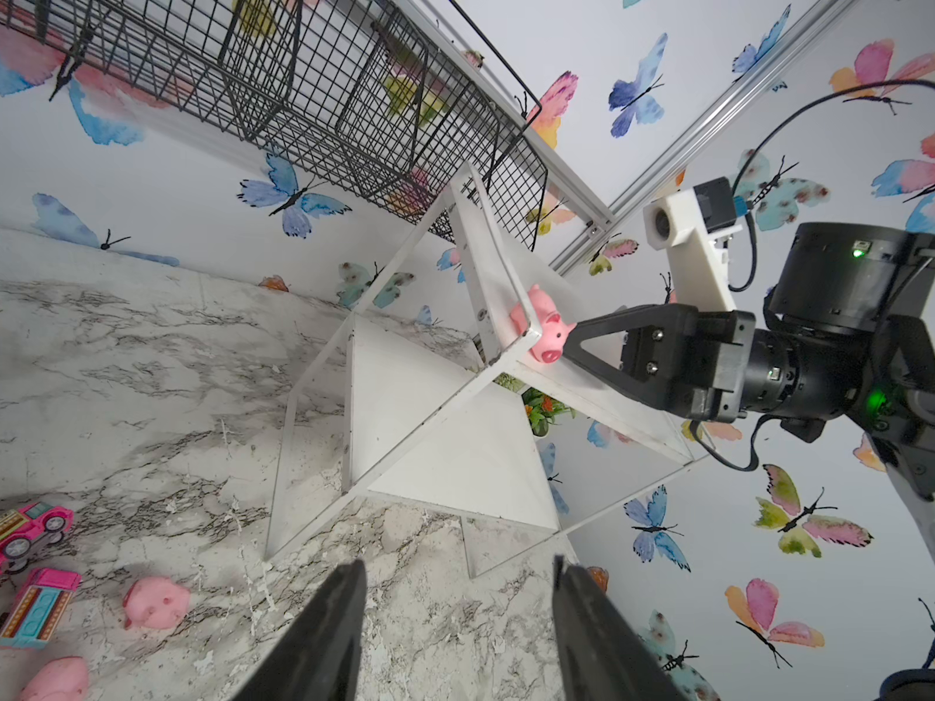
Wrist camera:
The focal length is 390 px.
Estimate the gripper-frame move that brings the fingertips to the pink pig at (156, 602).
Left by 0.231 meters / down by 0.206 meters / forward by 0.128 meters
